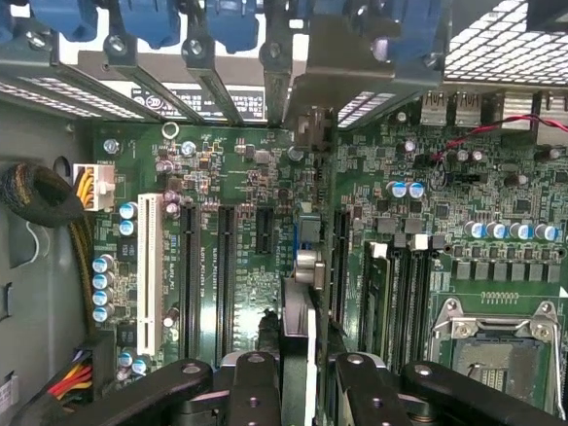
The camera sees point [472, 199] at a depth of 0.217 m.
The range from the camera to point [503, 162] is 0.215 m.
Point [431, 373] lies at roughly 0.102 m from the camera.
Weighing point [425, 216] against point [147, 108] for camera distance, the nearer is point [147, 108].
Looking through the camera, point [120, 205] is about 0.211 m away.
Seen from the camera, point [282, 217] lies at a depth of 0.215 m.
